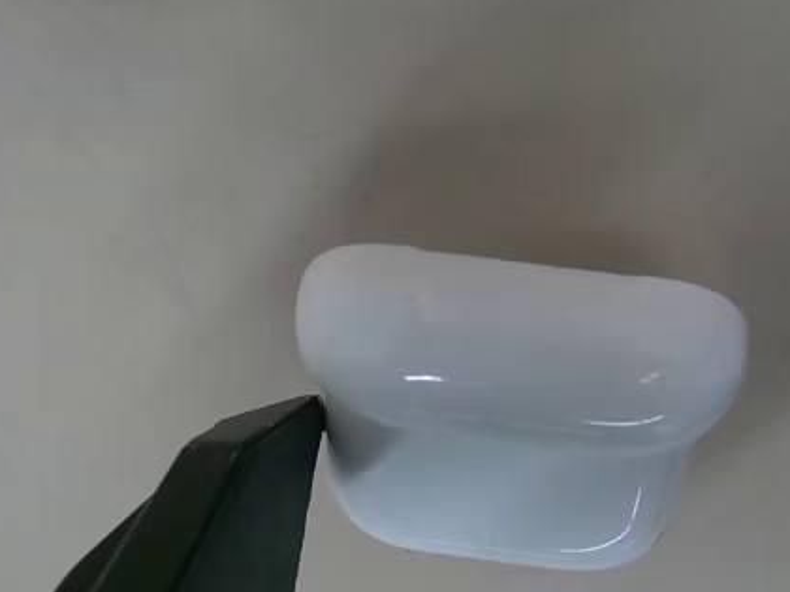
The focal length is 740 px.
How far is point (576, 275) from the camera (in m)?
0.083
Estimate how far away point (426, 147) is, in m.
0.091
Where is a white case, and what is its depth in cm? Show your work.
Pixel: (520, 408)
Endpoints: (319, 387), (702, 436)
Size in pixels = sqrt((702 - 319)**2 + (436 - 387)**2) = 386 px
Real size ~ 4.6 cm
Distance from the camera = focal length * real size / size in pixels = 740 * 4.6 / 386 = 8.8 cm
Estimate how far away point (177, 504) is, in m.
0.068
